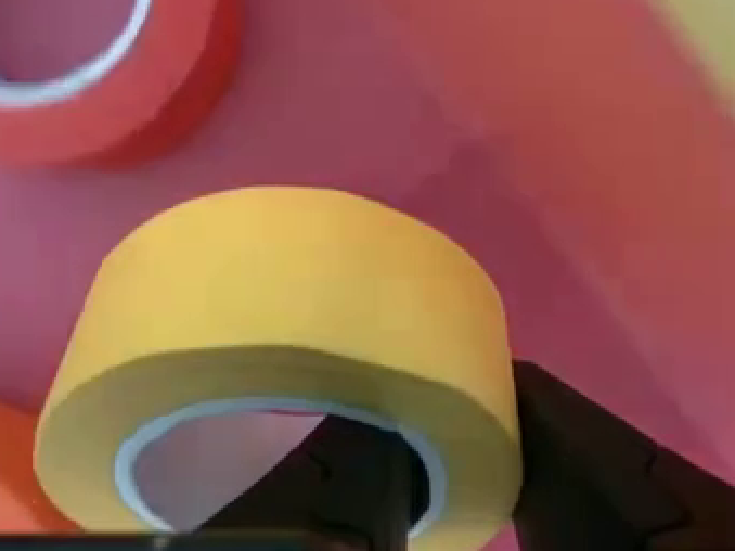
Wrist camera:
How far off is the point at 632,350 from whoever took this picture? 130 mm
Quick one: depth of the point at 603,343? 130 mm
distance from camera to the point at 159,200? 124 mm
